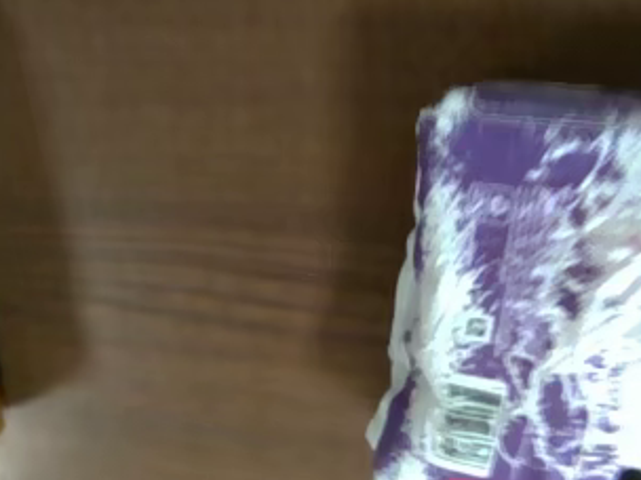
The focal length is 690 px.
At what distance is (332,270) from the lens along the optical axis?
0.25 m

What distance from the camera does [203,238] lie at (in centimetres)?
25.3

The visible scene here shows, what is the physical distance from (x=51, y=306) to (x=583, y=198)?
20.1 centimetres

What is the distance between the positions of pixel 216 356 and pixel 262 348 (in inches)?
0.75

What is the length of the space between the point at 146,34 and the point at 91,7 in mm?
23

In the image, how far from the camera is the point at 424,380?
0.644ft

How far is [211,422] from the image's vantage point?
27.0 cm

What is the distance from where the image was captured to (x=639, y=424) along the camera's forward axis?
0.18 meters

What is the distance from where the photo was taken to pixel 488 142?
0.580 feet

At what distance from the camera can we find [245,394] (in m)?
0.27

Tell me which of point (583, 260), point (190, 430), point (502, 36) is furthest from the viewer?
point (190, 430)

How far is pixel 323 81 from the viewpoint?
0.23 meters

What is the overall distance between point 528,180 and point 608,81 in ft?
0.22

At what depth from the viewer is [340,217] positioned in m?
0.24

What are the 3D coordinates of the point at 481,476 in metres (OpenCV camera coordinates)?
(0.045, 0.067, 0.195)

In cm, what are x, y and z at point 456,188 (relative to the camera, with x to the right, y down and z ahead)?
(3.5, -1.3, 18.3)

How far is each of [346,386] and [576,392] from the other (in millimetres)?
94

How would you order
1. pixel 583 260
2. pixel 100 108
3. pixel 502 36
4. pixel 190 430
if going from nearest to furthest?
1. pixel 583 260
2. pixel 502 36
3. pixel 100 108
4. pixel 190 430

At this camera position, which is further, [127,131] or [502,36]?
[127,131]

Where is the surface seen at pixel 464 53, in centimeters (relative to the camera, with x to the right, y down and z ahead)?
(4.6, -6.0, 22.6)

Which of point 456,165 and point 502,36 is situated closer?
point 456,165

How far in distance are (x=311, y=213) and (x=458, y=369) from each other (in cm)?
8.2

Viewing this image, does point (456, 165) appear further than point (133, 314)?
No
